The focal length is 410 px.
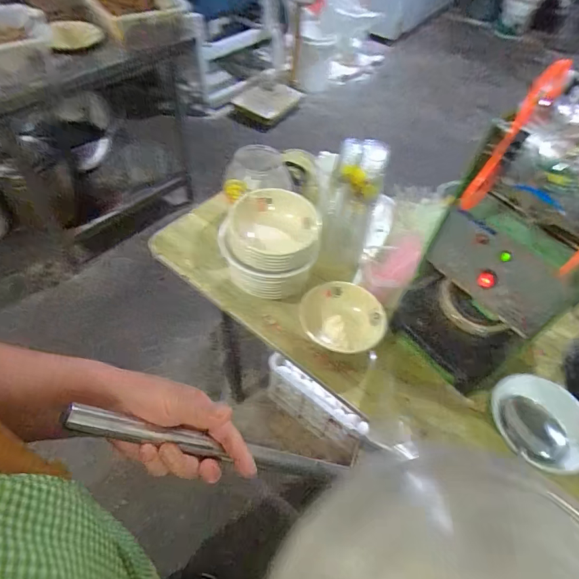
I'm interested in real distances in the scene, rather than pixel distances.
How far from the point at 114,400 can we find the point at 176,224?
0.659 m

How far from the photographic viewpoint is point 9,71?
1.291 meters

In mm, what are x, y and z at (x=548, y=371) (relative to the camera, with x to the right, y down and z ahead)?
(515, 162, 810)

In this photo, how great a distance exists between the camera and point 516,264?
54.4cm

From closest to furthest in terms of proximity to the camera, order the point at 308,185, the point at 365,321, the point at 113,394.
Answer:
1. the point at 113,394
2. the point at 365,321
3. the point at 308,185

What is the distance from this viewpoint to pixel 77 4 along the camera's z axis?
4.648 ft

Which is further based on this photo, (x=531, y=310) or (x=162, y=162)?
(x=162, y=162)

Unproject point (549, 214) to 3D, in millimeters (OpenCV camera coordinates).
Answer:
(279, -80, 437)

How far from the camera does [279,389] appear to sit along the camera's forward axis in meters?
1.363

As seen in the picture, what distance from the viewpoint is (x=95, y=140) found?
1781 mm

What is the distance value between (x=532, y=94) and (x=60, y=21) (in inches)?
66.17

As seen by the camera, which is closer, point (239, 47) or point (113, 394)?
point (113, 394)

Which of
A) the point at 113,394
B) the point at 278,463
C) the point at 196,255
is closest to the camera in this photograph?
the point at 113,394

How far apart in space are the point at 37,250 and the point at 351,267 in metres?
1.411

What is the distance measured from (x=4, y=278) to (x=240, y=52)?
6.006ft

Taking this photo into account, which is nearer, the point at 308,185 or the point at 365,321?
the point at 365,321

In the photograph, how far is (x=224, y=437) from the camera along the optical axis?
398mm

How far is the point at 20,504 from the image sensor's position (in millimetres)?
244

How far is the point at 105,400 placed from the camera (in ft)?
1.165

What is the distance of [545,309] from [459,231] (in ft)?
0.510

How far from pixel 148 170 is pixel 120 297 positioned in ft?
2.019

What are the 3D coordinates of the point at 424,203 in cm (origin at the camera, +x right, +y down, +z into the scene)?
(30.0, -19.1, 90.8)

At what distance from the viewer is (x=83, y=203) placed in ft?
5.214
